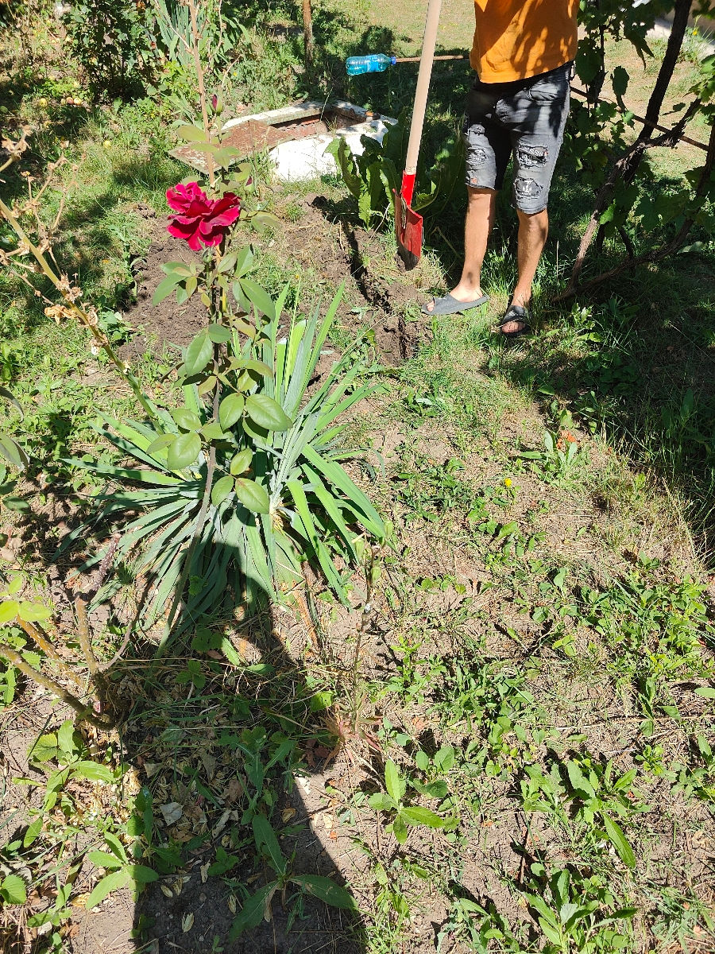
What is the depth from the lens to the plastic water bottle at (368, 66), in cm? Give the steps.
Edge pixels: (345, 66), (397, 61)
True size parallel to the image plane ≈ 34.0 cm
Apparent size = √((397 − 345)² + (66 − 61)²) = 52 px
Focal length ≈ 630 px
Distance from the camera = focal length × true size ÷ apparent size = 630 × 34.0 ÷ 52 = 411.9 cm
